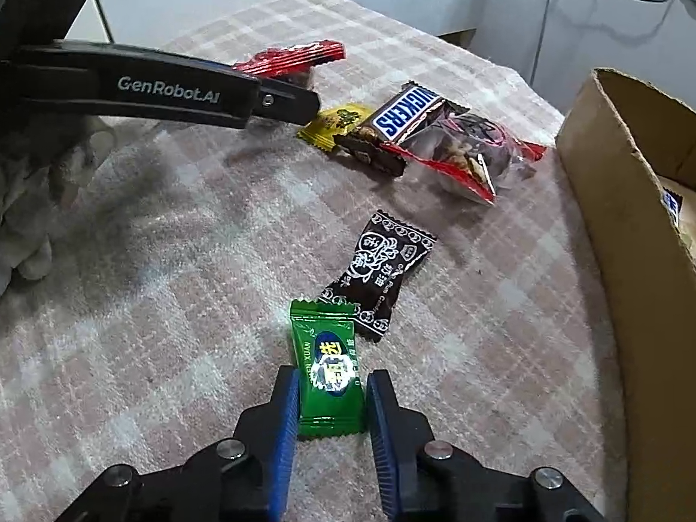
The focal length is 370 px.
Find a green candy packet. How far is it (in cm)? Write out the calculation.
Pixel: (331, 392)
Edge pixels: (323, 302), (332, 436)
Apparent span = √((332 − 323)² + (436 − 302)²) = 134 px
Actual span ≈ 4.7 cm
Distance from the camera = focal length × actual span ÷ apparent span = 370 × 4.7 ÷ 134 = 13.0 cm
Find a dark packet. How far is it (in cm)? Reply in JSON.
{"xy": [391, 246], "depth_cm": 14.4}
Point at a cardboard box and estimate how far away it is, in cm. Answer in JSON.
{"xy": [624, 133], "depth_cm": 10.8}
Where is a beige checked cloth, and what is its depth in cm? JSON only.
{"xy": [155, 330], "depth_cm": 13.5}
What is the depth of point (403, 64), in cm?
22.6
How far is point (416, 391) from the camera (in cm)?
12.6
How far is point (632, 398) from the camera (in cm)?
11.1
